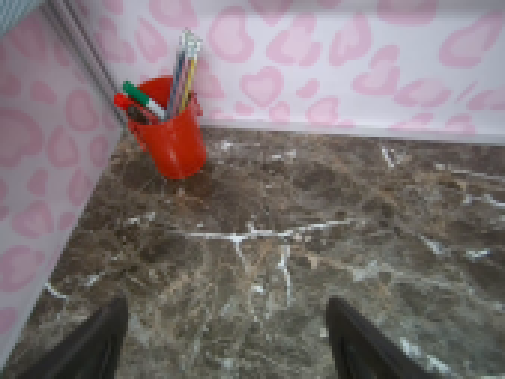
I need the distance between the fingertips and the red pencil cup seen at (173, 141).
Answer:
approx. 23.7 centimetres
